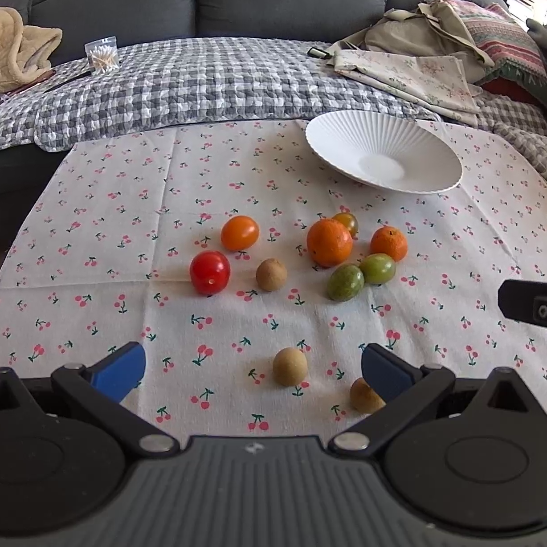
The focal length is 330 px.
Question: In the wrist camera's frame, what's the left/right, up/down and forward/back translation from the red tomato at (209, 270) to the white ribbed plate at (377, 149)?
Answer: Right 21.6 cm, up 17.3 cm, forward 16.6 cm

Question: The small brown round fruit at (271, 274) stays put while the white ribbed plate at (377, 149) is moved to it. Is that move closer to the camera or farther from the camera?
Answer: Closer

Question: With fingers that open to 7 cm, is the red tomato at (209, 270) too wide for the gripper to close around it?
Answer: No

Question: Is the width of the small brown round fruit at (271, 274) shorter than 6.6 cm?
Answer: Yes

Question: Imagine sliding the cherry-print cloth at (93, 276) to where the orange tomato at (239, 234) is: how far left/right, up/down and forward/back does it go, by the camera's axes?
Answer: Right 14.4 cm, up 3.9 cm, forward 1.0 cm

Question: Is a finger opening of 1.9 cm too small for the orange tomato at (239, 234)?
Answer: Yes

